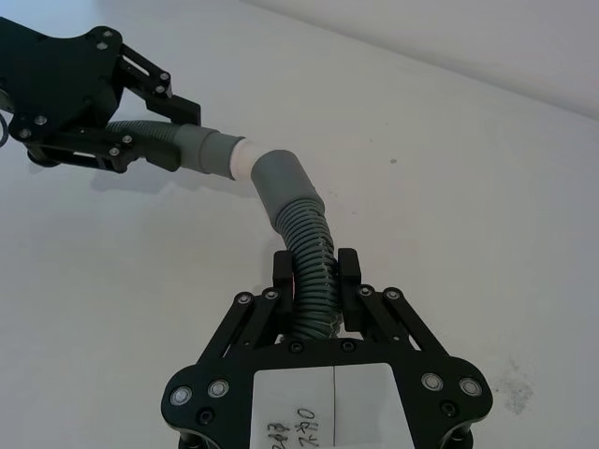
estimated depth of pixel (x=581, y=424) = 17.7 centimetres
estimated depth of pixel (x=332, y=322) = 15.6 centimetres
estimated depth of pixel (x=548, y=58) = 32.6 centimetres
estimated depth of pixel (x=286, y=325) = 15.3 centimetres
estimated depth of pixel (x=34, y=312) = 21.3 centimetres
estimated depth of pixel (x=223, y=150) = 19.6 centimetres
